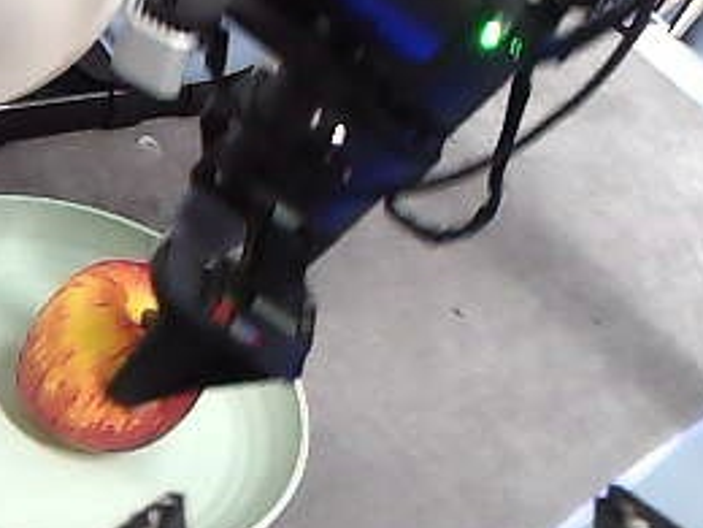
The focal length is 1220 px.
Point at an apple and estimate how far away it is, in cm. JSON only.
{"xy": [93, 320], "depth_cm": 45.4}
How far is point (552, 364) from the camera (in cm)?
71.1
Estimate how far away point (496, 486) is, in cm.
60.9
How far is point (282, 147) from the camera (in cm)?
39.5
